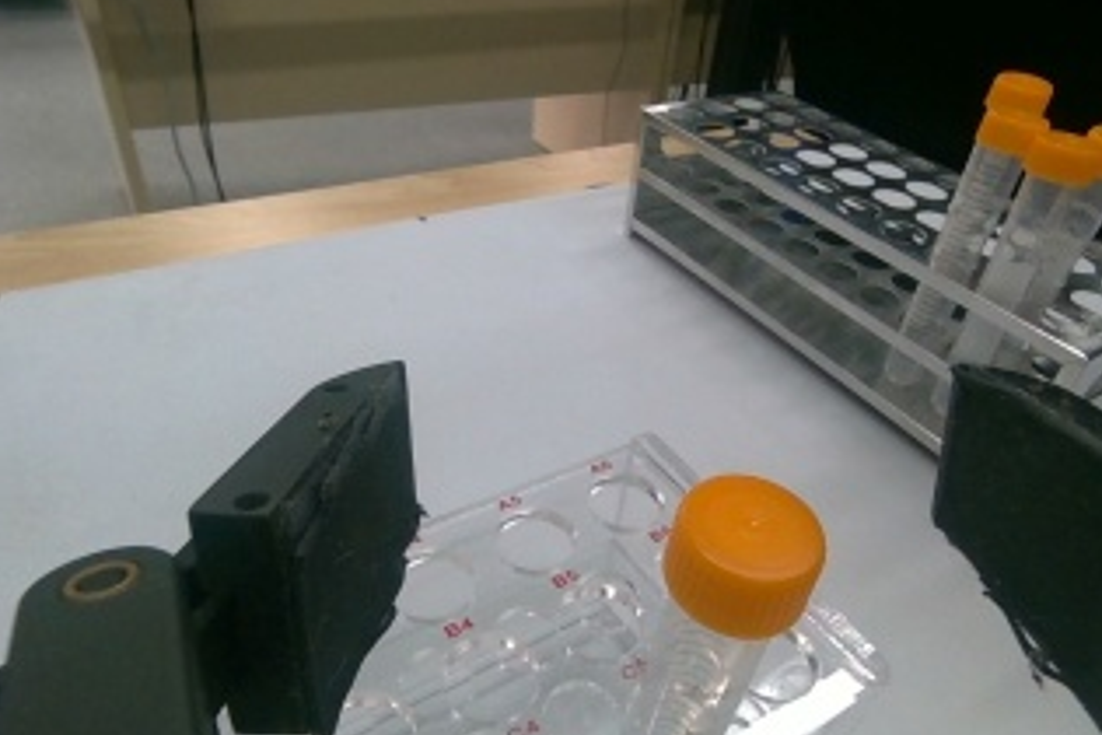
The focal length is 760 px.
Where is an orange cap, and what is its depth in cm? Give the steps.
Location: (743, 547)
Opposite edges: (719, 632), (768, 483)
Size in pixels = √((768 - 719)² + (632 - 483)²) = 157 px
Real size ≈ 2.2 cm
Depth = focal length · real size / size in pixels = 760 · 2.2 / 157 = 10.6 cm
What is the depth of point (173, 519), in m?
0.24
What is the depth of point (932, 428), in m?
0.30
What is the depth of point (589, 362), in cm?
33.6
